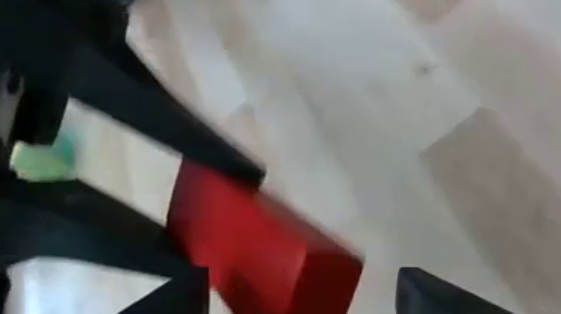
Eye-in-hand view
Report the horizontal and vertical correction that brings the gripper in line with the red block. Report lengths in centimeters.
left: 0.6, then up: 1.2

